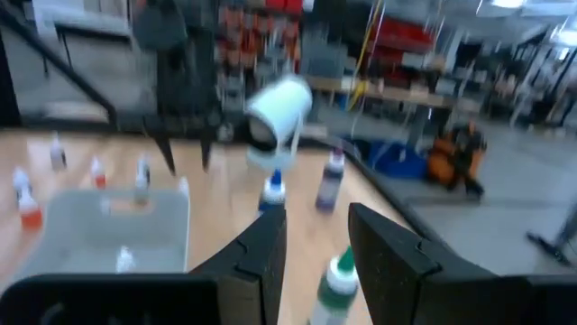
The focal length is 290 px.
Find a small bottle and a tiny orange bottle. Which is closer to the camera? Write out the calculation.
Small bottle: at (339, 280), depth ≈ 25.2 cm
Tiny orange bottle: at (31, 211), depth ≈ 34.7 cm
Compare the depths: 25.2 < 34.7
Closer to the camera: small bottle
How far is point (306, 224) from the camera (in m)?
0.460
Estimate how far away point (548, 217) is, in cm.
241.0
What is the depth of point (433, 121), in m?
3.627
